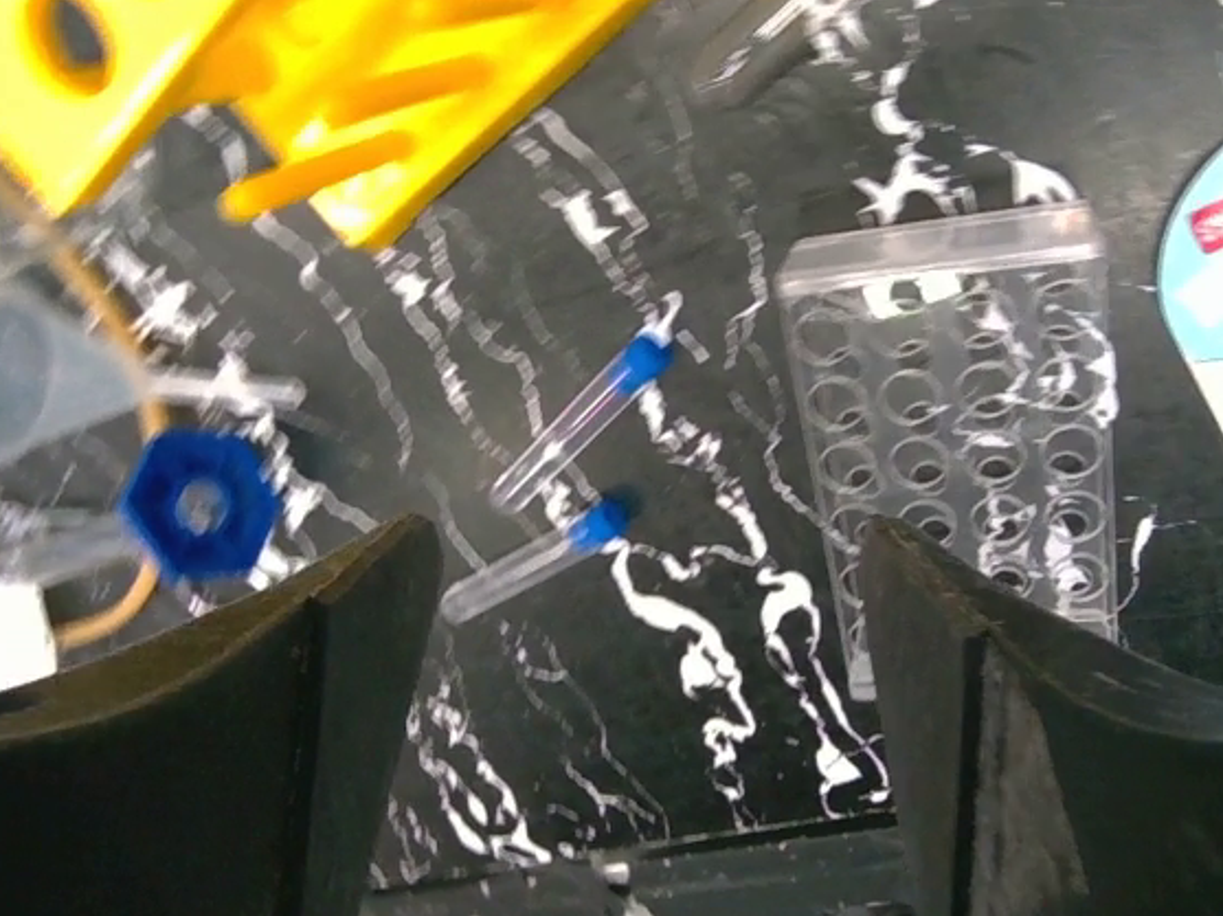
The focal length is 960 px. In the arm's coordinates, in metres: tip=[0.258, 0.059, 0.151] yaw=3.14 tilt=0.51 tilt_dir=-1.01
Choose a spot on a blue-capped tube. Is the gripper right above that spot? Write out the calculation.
Blue-capped tube: at (642, 361)
Where the gripper would land: (786, 306)
Offset right in the image ~ -0.044 m
Offset up in the image ~ -0.025 m
Image right, in the arm's axes = (cos(yaw), sin(yaw)) = (cos(3.14), sin(3.14)) = (-1.000, 0.002)
Image up, in the arm's axes = (-sin(yaw), cos(yaw)) = (-0.002, -1.000)
Move = offset right * image right + offset up * image up = -0.044 * (-1.000, 0.002) + (-0.025) * (-0.002, -1.000) = (0.044, 0.025) m
Target = tip + move = (0.258, 0.059) + (0.044, 0.025) = (0.302, 0.084) m
Distance to move = sqrt(0.044**2 + 0.025**2) = 0.051 m
Lined up (within 0.02 m)? 0.051 >= 0.02, so no
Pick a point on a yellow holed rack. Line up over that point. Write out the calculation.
Yellow holed rack: at (378, 14)
Where the gripper would land: (786, 306)
Offset right in the image ~ -0.112 m
Offset up in the image ~ 0.070 m
Image right, in the arm's axes = (cos(yaw), sin(yaw)) = (cos(3.14), sin(3.14)) = (-1.000, 0.002)
Image up, in the arm's axes = (-sin(yaw), cos(yaw)) = (-0.002, -1.000)
Move = offset right * image right + offset up * image up = -0.112 * (-1.000, 0.002) + 0.070 * (-0.002, -1.000) = (0.112, -0.070) m
Target = tip + move = (0.258, 0.059) + (0.112, -0.070) = (0.370, -0.011) m
Distance to move = sqrt(0.112**2 + (-0.070)**2) = 0.132 m
Lined up already (within 0.02 m)? 0.132 >= 0.02, so no
